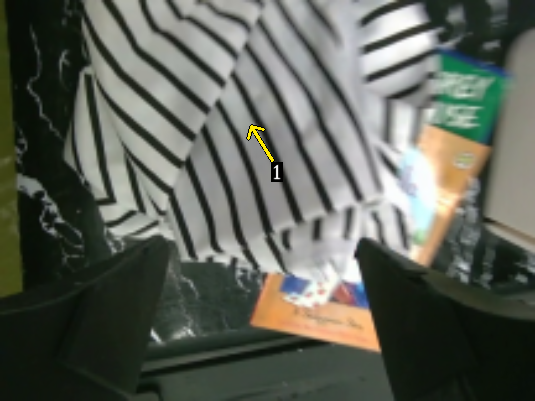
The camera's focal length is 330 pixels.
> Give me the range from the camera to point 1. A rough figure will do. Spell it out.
Twenty-one centimetres
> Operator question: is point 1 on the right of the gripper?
No
